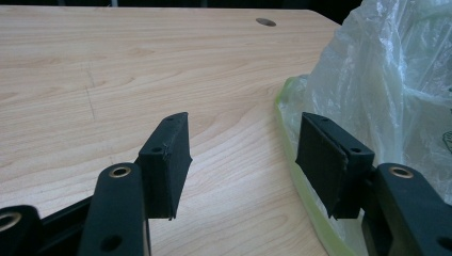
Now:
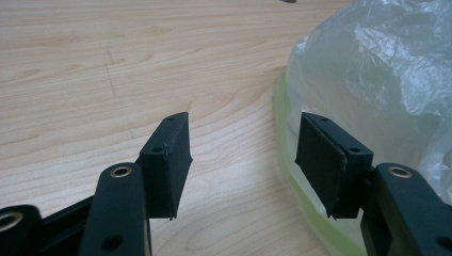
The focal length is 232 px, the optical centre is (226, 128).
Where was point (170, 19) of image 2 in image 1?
[153, 41]
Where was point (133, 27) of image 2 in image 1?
[116, 48]
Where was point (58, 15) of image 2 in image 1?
[38, 35]
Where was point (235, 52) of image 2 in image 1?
[216, 75]
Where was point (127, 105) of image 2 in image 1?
[107, 129]
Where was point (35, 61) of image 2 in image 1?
[11, 83]
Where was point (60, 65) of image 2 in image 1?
[38, 88]
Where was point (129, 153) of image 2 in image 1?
hidden
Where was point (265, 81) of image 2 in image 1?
[245, 104]
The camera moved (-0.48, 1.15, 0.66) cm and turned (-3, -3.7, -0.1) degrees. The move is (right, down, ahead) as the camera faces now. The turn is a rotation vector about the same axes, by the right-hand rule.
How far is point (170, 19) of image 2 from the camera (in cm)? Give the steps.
In image 1: (153, 41)
Lens distortion: small
With the camera's turn undone = (153, 41) rotated by (3, 3.7, 0.1) degrees = (168, 28)
Disparity in y = 28 − 19 = 9 px, too small to triangulate
Estimated depth ≈ 36.1 cm
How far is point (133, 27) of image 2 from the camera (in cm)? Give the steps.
In image 1: (116, 48)
Lens distortion: small
With the camera's turn undone = (116, 48) rotated by (3, 3.7, 0.1) degrees = (132, 36)
Disparity in y = 36 − 27 = 9 px, too small to triangulate
Estimated depth ≈ 32.9 cm
